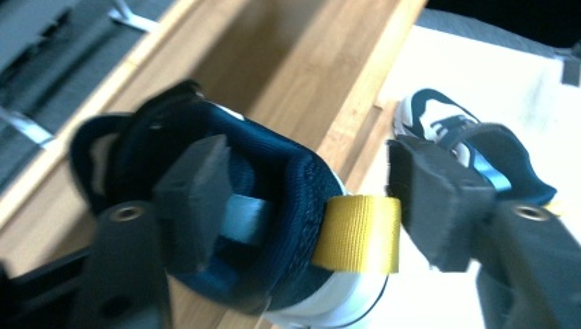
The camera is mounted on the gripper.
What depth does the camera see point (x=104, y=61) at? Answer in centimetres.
136.3 cm.

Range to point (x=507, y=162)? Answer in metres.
0.307 m.

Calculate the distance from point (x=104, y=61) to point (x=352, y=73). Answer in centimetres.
150.3 cm.

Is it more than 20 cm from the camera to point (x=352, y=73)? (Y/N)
Y.

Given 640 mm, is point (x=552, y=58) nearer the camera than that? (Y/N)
Y.

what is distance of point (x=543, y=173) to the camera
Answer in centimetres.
36.5 cm.

